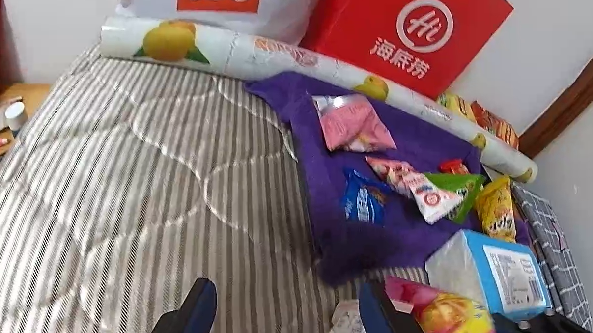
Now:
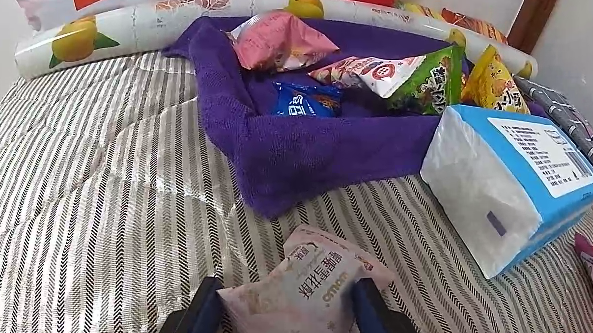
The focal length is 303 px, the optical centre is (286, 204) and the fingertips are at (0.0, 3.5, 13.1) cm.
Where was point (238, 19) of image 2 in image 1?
[321, 84]
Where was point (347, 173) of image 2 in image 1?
[384, 261]
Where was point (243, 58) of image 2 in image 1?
[327, 136]
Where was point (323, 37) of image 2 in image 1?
[387, 133]
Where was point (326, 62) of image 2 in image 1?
[384, 156]
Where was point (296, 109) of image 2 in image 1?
[361, 203]
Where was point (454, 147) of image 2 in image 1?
[454, 260]
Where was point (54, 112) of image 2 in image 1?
[141, 116]
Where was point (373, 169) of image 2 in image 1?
[399, 260]
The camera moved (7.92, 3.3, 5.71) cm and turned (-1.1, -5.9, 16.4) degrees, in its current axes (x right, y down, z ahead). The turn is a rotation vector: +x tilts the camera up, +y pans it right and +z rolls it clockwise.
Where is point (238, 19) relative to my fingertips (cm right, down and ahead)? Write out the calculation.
Match in image 1: (321, 84)
Lens distortion: too large to triangulate
Estimated depth ≈ 26.5 cm
Right of the camera ≈ -5.0 cm
Down from the camera ≈ -18.9 cm
Offset = (right, down, depth) − fingertips = (-5.0, -18.9, 26.5) − (0.0, 3.5, 13.1) = (-5.0, -22.4, 13.4) cm
Is that point where the fingertips would close? no
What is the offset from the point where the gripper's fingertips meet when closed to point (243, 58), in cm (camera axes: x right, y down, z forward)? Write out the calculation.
Match in image 1: (327, 136)
Lens distortion: large, but it has little effect on this depth
With the camera's turn undone = (327, 136) rotated by (1.1, 5.9, -16.4) degrees = (337, 115)
Disparity in x = 337 − 243 = 94 px
Pixels from centre = 337 − 286 = 51 px
Depth = (focal length × move right − pixels from centre × move ahead) / disparity = (303 × 7.92 − 51 × 5.71) / 94 = (2399.76 − 291.21) / 94 = 2108.55 / 94 = 22.4 cm
Right of the camera ≈ -3.5 cm
Down from the camera ≈ -11.9 cm
Offset = (right, down, depth) − fingertips = (-3.5, -11.9, 22.4) − (0.0, 3.5, 13.1) = (-3.5, -15.4, 9.3) cm
Is that point where the fingertips would close? no
